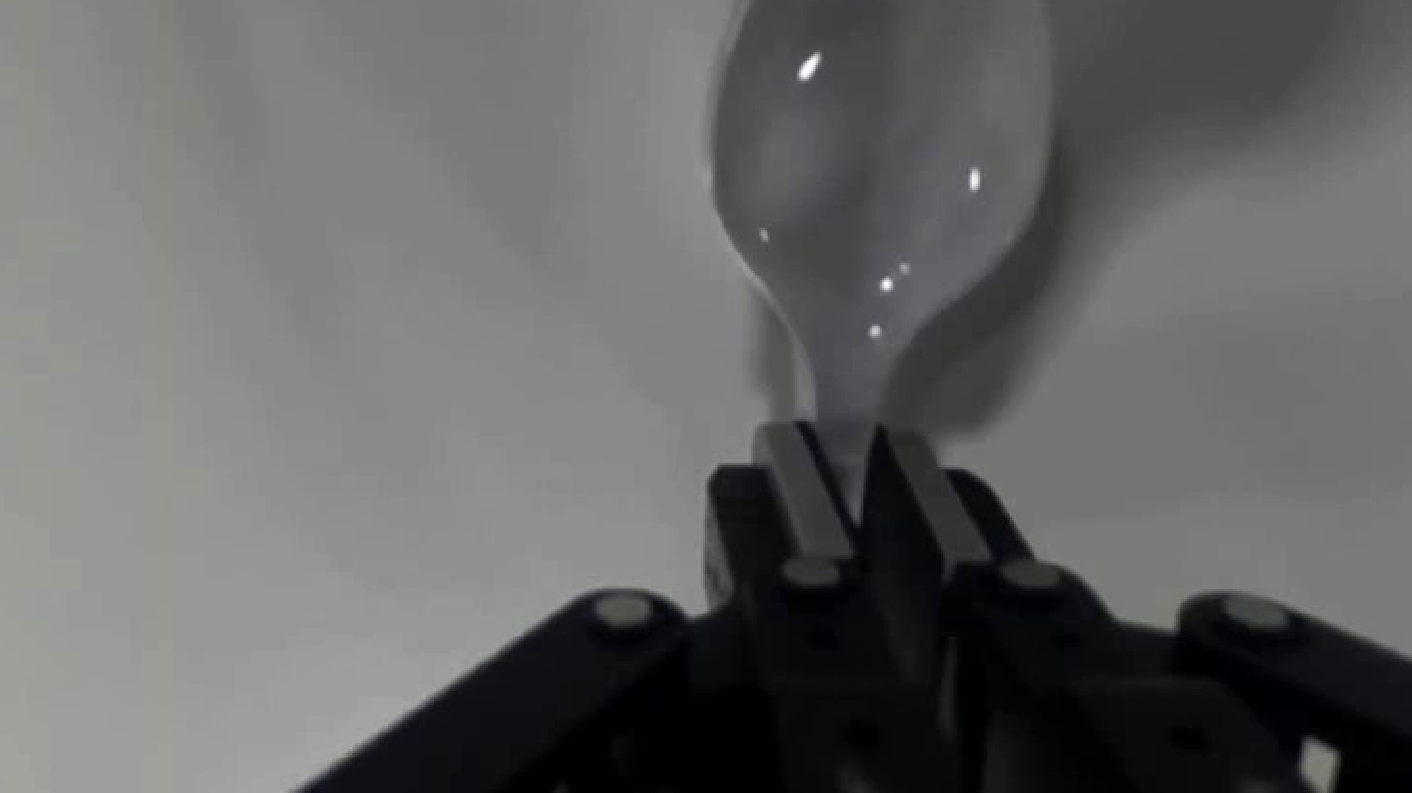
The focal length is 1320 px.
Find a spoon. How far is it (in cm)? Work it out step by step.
Pixel: (884, 98)
Edge pixels: (712, 159), (1054, 151)
Span in the image = sqrt((1054 - 712)^2 + (159 - 151)^2) = 342 px
Physical span ≈ 4.0 cm
Depth = focal length * physical span / span in the image = 1320 * 4.0 / 342 = 15.4 cm
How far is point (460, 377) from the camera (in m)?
0.177
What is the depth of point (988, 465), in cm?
17.2
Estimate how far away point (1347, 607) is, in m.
0.172
